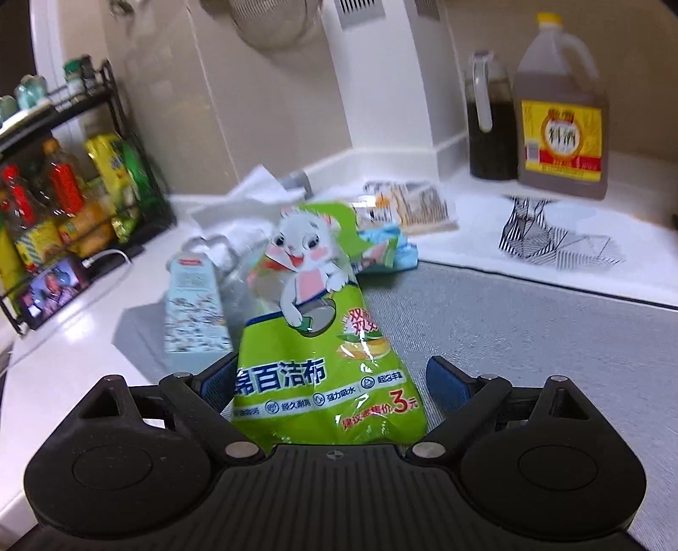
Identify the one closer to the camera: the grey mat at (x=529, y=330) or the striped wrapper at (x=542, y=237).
The grey mat
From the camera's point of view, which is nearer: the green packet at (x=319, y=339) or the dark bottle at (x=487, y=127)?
The green packet
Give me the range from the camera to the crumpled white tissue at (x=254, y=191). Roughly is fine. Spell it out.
Thirty-six centimetres
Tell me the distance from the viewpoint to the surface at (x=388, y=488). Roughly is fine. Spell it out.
Five centimetres
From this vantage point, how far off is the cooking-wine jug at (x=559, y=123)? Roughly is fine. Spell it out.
Twenty-nine centimetres
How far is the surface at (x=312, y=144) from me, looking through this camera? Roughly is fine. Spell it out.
Forty-six centimetres
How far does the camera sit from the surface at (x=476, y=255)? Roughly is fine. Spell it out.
Twenty-five centimetres
